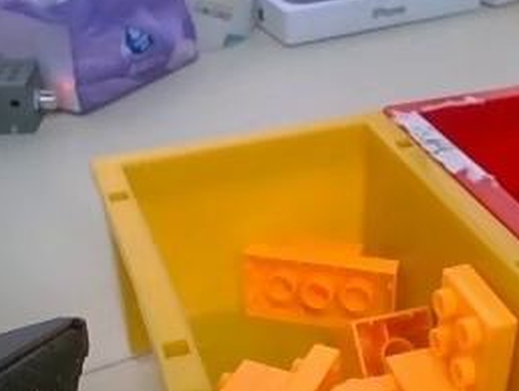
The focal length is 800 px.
Which item is bigger in physical size, the yellow bin seen at (x=351, y=180) or the block seen at (x=292, y=285)?
Answer: the yellow bin
The block seen at (x=292, y=285) doesn't move. Which direction in the frame, up or down, does the yellow bin seen at (x=351, y=180) have to travel to reach it?
Answer: down
Which lateral direction should the yellow bin seen at (x=351, y=180) be displaced in so that it is horizontally centred in the frame, the camera remaining stationary?
Answer: left
